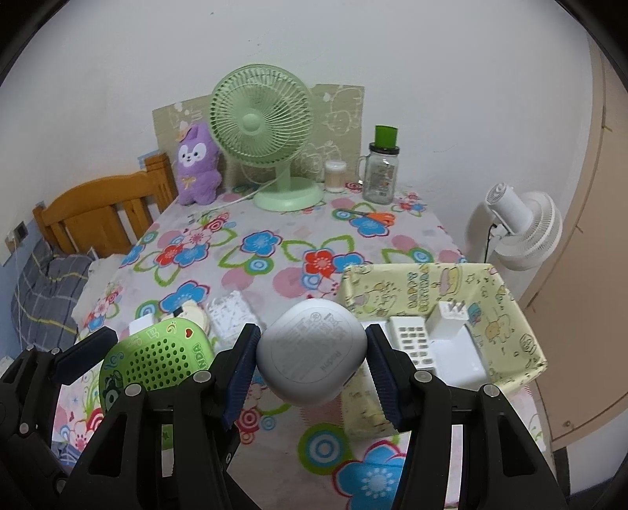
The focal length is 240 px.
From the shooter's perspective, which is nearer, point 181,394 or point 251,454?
point 181,394

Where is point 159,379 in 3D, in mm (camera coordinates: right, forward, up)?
(-83, 102, -60)

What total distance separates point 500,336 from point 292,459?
0.26 m

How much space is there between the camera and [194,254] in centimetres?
42.7

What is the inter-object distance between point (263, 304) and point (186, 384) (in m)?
0.27

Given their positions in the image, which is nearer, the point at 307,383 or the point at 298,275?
the point at 307,383

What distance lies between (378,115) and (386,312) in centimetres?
53.7

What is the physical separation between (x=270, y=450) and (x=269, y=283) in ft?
0.79

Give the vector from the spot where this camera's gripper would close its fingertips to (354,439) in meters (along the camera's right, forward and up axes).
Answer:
(0.041, 0.069, -0.136)

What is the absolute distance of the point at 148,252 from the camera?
43.5 centimetres

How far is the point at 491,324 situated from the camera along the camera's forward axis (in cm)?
22.9

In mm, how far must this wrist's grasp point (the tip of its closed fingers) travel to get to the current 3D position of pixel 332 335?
26

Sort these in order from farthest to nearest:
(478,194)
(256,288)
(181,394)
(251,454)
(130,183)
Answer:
(478,194) > (130,183) > (256,288) > (251,454) > (181,394)

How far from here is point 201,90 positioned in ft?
1.53

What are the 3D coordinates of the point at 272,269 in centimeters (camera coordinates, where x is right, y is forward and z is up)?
(-6.4, 39.1, -0.1)

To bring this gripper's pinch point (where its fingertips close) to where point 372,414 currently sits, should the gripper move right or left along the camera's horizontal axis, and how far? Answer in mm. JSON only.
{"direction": "right", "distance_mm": 38}

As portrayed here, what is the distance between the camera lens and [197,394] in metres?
0.07

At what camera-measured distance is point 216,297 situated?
0.34 meters

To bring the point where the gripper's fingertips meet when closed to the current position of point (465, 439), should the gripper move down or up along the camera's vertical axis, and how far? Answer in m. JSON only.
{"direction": "down", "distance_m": 0.024}

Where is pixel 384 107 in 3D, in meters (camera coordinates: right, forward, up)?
(0.193, 0.518, 0.431)

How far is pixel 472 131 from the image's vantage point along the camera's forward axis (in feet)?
1.73

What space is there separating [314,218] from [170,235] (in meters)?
0.33

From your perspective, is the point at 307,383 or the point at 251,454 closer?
the point at 307,383

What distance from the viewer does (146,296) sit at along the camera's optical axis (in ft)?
1.12

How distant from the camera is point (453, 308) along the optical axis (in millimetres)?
253

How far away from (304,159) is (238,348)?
62.9 cm

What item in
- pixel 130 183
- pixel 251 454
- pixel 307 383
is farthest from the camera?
pixel 130 183
